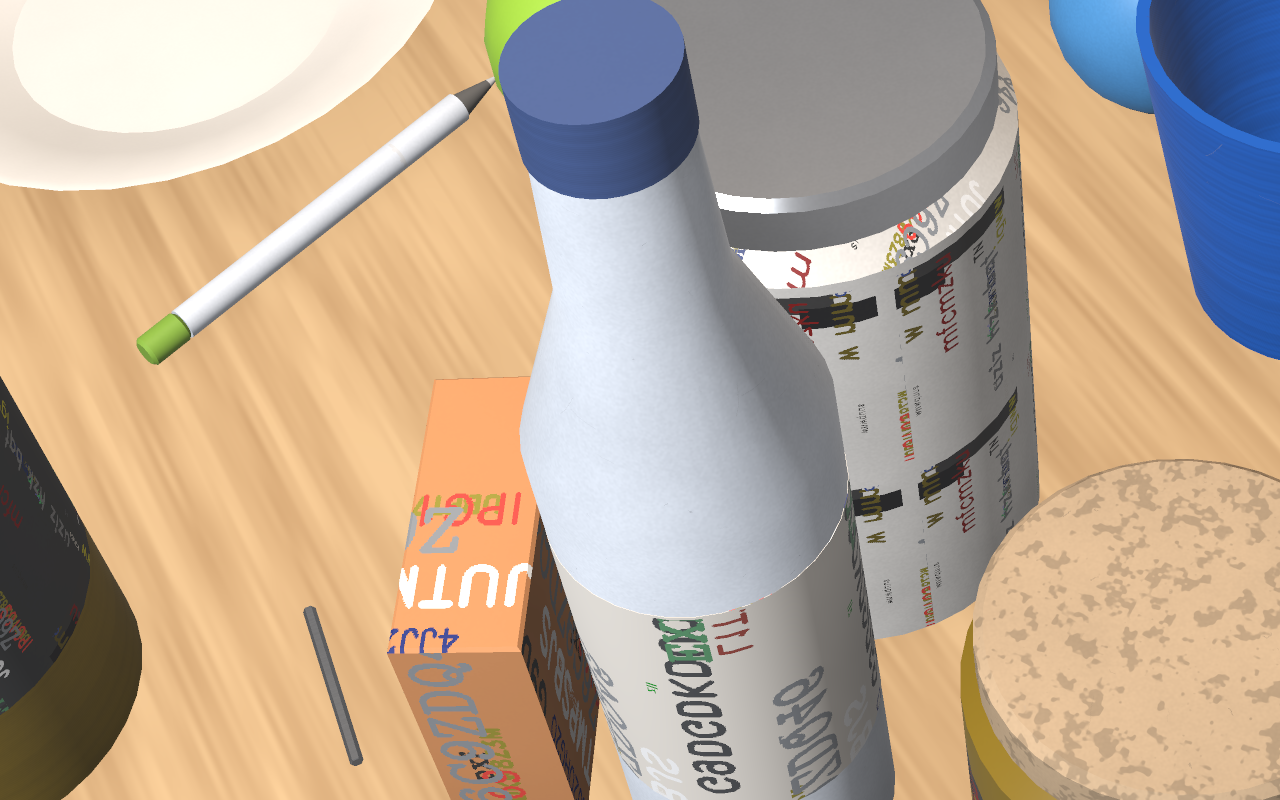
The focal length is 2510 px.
Question: Report the depth value at the point at column 963, row 469. Roughly is fine.
Answer: ~55 cm

Question: From the camera's point of view, which is nearer: the pen at column 309, row 224 or the box at column 489, row 612?
Answer: The box

Question: How much distance separates the camera from the bottle at column 684, row 441? Roughly is fine.
Answer: ~44 cm

Question: The point at column 141, row 30 — depth? Roughly is fine.
Answer: ~77 cm

Question: Please compute the straight-line distance between the point at column 879, row 458 and the pen at column 309, row 224. Roughly is fine.
Answer: ~23 cm

Question: How much larger is the depth of the point at column 178, row 86 than that of the point at column 879, row 458? Roughly is fine.
Answer: ~22 cm

